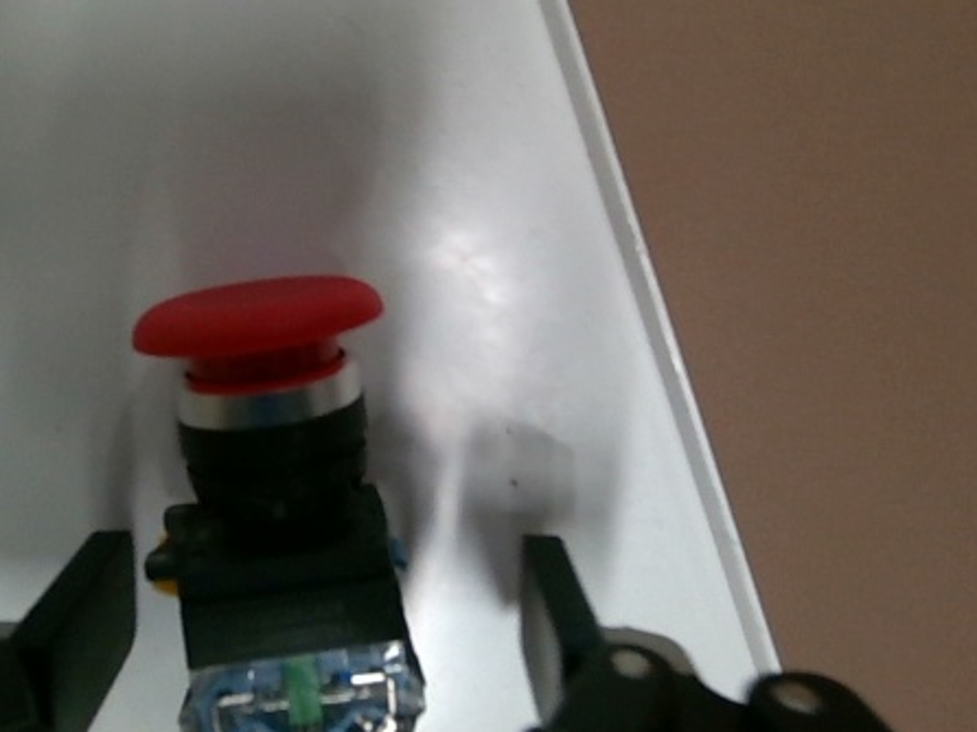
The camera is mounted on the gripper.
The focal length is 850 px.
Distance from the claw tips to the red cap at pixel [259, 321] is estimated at 7cm.
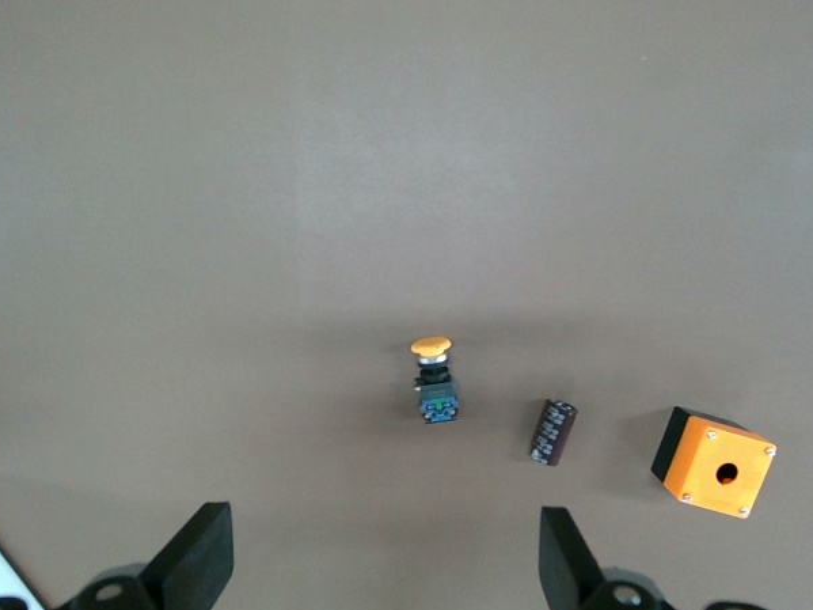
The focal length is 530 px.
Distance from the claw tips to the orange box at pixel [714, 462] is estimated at 43cm.
